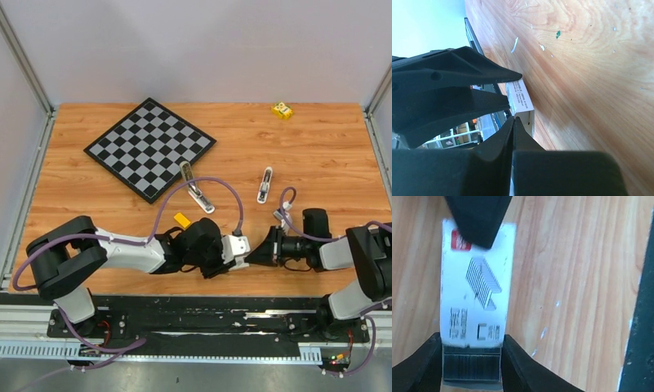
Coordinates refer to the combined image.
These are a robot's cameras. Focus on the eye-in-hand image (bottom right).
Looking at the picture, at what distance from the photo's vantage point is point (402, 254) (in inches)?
5.88

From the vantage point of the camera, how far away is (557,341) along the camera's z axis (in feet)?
0.528

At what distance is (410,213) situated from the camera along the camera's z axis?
15.0 cm

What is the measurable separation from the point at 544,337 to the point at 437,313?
0.056 meters

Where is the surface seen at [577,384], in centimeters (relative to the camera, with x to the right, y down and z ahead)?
(2.7, 4.7, 16.2)

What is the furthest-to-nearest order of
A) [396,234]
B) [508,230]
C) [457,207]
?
[396,234] → [508,230] → [457,207]

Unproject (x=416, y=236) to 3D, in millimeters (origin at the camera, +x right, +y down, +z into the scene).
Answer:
(-55, -30, 151)

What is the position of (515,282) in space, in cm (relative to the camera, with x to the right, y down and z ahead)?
(-0.5, -0.6, 15.8)

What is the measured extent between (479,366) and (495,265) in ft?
0.151

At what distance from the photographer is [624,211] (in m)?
0.167

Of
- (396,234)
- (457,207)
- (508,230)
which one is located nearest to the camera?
(457,207)

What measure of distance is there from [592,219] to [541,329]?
6.2 centimetres

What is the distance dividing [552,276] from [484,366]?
58mm

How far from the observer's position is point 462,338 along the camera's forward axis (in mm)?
132

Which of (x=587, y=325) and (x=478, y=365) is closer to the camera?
(x=478, y=365)

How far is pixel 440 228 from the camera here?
153mm

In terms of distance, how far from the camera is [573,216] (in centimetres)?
16.3

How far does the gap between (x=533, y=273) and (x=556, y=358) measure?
0.045 m

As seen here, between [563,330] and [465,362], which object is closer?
[465,362]

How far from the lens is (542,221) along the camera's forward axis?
0.528 ft

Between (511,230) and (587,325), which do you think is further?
(587,325)

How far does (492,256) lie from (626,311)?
0.263 ft

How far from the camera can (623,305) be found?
16.6 cm
